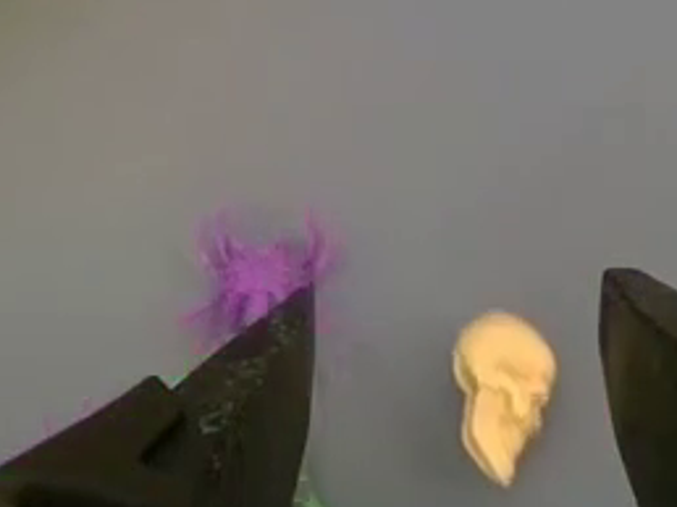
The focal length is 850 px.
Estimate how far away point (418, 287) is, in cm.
15.1
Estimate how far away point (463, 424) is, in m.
0.135
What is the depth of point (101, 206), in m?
0.164
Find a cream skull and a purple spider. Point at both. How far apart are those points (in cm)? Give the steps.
Cream skull: pixel (499, 361), depth ~ 13.2 cm
Purple spider: pixel (261, 271), depth ~ 15.2 cm
Gap in the image plane ~ 4.1 cm
Depth gap = 15.2 - 13.2 = 2.0 cm
Straight-line distance = sqrt(gap in the image plane**2 + depth gap**2) = sqrt(4.1**2 + 2.0**2) = 4.6 cm
